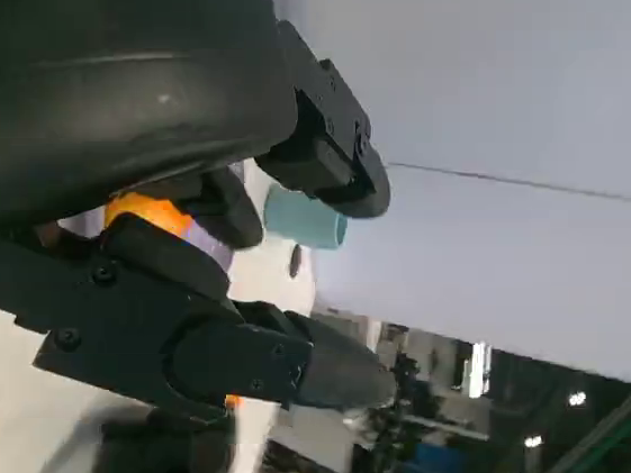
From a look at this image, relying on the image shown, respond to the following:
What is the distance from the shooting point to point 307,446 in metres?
1.573

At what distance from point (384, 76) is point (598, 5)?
20.0 centimetres

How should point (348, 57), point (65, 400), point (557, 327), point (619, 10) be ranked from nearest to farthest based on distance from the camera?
1. point (65, 400)
2. point (619, 10)
3. point (348, 57)
4. point (557, 327)

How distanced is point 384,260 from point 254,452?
0.384 metres

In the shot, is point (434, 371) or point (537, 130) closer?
point (537, 130)

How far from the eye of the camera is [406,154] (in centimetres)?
55.3

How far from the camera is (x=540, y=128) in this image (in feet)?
1.514

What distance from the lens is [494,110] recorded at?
0.468 meters

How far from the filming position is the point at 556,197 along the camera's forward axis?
50.5 centimetres

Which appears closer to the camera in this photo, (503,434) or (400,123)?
(400,123)

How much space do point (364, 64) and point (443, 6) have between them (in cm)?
10.1

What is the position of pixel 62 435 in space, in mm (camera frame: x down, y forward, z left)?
(128, 273, 162)

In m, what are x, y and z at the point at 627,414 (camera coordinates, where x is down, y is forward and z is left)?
(1.209, 2.986, -2.107)

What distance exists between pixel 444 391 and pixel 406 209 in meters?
3.460

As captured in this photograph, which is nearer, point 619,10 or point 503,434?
point 619,10

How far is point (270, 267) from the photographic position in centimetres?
60.6

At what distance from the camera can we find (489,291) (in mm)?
648

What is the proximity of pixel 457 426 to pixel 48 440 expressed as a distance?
391.4 centimetres

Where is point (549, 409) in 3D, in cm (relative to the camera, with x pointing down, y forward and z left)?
(136.8, 346.1, -183.7)

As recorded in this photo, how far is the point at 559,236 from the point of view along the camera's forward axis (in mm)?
537

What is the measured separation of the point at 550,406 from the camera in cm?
345.7

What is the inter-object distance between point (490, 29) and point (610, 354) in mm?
493

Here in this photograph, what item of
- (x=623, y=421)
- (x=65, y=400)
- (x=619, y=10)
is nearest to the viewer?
(x=65, y=400)
